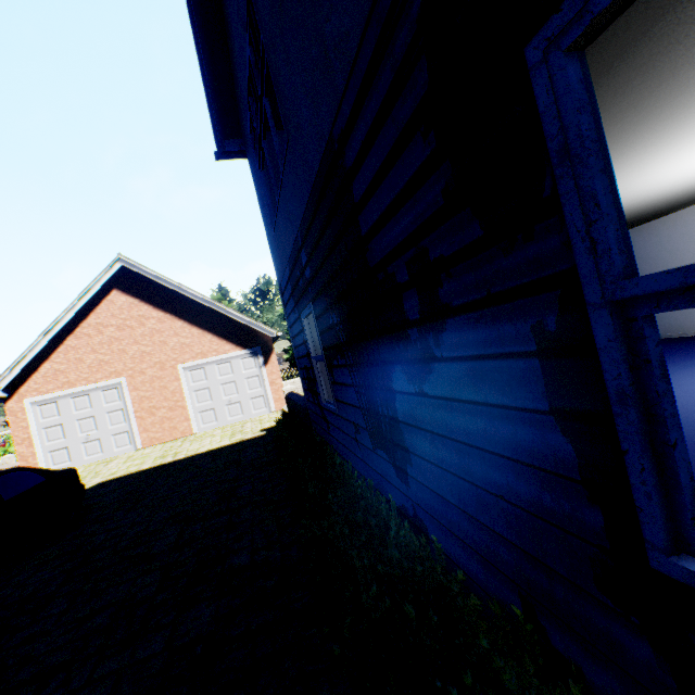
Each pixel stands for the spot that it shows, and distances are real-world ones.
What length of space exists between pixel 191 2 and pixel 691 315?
13.1m

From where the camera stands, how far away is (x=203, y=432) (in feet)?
48.4

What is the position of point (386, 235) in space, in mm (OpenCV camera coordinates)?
(245, -716, 2213)

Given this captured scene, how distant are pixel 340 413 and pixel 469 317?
336 cm

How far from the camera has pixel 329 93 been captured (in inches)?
101

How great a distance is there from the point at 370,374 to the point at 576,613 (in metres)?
1.98

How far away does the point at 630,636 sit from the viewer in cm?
118

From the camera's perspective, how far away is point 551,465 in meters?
1.34

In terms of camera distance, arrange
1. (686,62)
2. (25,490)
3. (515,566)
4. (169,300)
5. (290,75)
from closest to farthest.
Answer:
(515,566) < (686,62) < (290,75) < (25,490) < (169,300)

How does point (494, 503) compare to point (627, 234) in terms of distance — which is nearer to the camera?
point (627, 234)

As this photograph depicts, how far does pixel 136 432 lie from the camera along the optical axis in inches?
559

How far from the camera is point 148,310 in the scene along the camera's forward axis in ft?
48.0

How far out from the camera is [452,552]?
2.37 m

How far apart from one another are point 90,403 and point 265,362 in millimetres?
6995

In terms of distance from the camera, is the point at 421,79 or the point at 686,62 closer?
the point at 421,79

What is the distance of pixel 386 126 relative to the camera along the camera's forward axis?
6.27ft

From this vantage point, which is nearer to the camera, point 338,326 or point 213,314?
point 338,326

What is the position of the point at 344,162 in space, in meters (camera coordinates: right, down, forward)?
(-0.02, -1.37, 2.58)

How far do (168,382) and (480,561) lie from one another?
1512 cm

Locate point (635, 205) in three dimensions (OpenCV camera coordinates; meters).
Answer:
(5.73, -2.81, 6.90)

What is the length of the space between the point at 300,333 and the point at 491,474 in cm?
507

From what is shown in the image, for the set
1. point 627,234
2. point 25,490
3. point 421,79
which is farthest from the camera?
point 25,490

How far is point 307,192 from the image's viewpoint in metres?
3.73
